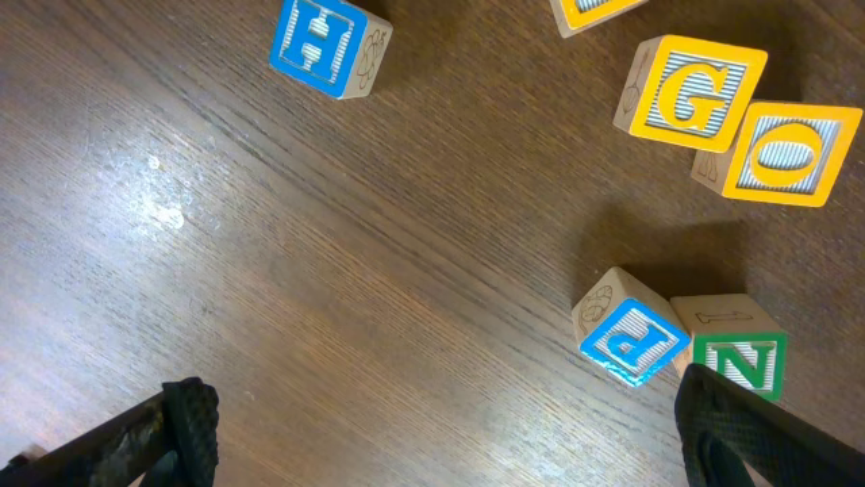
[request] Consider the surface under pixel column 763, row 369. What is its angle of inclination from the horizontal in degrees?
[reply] 6
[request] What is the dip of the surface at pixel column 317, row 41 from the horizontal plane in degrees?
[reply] 3
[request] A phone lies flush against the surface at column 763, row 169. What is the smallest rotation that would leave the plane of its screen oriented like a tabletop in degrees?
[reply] 1
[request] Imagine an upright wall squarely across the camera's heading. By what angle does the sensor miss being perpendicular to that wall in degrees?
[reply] 23
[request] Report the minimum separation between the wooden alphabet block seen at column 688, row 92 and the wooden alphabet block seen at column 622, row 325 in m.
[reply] 0.055
